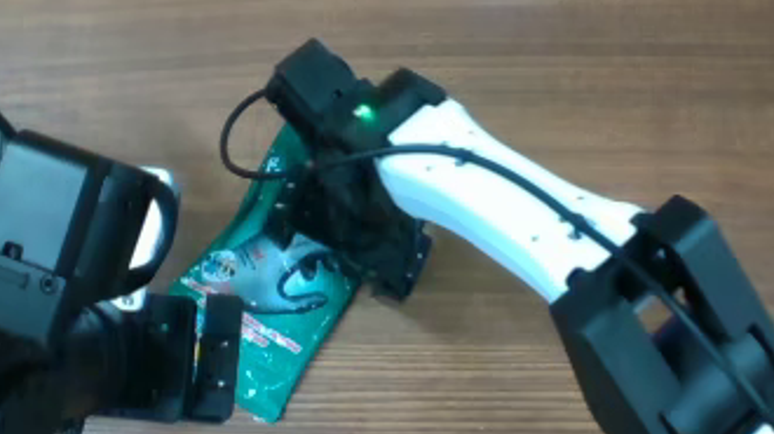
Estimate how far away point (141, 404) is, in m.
0.54
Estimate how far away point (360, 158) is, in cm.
66.7
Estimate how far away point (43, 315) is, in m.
0.42
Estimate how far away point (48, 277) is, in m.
0.42
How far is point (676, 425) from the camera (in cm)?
53.6
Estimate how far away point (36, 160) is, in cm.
41.8
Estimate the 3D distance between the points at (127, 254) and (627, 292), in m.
0.26
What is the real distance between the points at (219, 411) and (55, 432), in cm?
14.8
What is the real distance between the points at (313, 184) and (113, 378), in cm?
37.0
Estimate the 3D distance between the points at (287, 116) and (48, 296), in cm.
37.8
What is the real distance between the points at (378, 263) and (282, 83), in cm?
16.1
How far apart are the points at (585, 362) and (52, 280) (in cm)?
25.9
